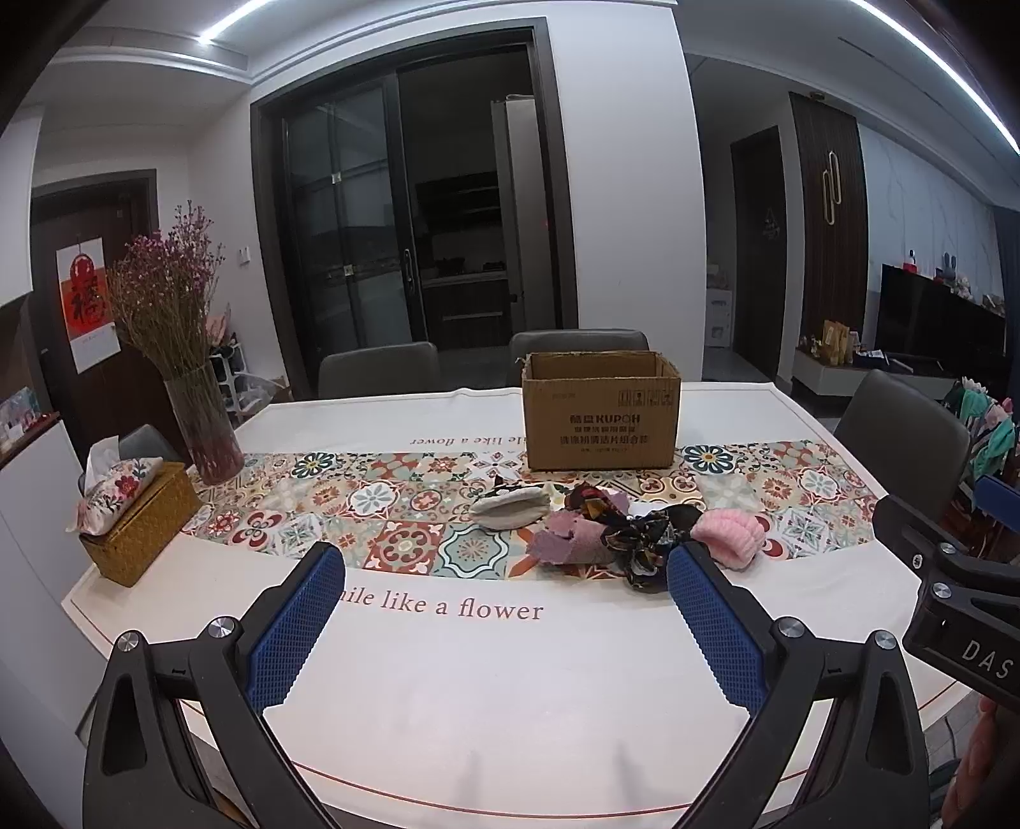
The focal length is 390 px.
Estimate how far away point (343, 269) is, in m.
1.773
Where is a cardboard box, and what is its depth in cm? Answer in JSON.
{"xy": [597, 410], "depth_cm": 56.0}
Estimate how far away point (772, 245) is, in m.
2.408
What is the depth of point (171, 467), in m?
0.560
